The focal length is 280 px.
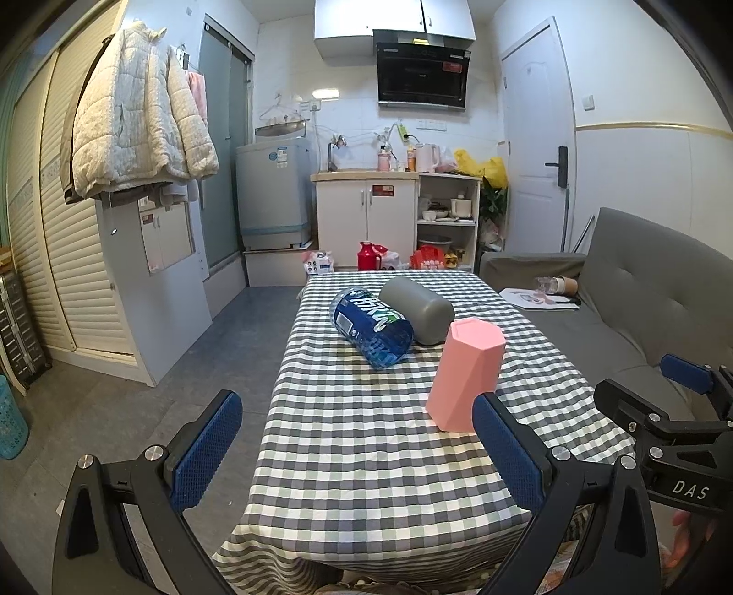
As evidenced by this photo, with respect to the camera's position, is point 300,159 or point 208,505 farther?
point 300,159

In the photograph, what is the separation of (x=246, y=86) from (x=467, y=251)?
7.926ft

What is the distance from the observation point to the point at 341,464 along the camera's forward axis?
21.8cm

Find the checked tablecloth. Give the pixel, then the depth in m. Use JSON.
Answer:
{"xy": [367, 458], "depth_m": 0.223}

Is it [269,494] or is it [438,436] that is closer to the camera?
[269,494]

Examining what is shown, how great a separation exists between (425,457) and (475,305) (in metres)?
0.348

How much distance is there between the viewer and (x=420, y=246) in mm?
2047

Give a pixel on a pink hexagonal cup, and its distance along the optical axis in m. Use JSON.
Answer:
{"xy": [465, 373], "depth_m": 0.218}

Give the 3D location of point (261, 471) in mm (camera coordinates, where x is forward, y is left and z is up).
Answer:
(207, 82, -137)

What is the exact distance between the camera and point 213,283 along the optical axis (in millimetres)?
1620

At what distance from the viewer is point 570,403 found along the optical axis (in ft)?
0.814

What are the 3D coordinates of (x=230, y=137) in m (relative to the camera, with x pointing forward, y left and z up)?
(1.638, 0.928, 1.298)

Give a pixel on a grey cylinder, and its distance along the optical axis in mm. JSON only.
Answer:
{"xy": [417, 309], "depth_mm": 363}

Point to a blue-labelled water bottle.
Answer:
(371,327)

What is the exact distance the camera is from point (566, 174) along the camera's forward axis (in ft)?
3.681

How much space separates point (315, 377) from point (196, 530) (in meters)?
0.649

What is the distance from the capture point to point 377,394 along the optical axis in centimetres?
29.9

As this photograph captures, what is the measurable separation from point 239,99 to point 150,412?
7.601 feet

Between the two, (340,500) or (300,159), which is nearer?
(340,500)

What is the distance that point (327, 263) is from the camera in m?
1.944

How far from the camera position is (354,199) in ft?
6.163
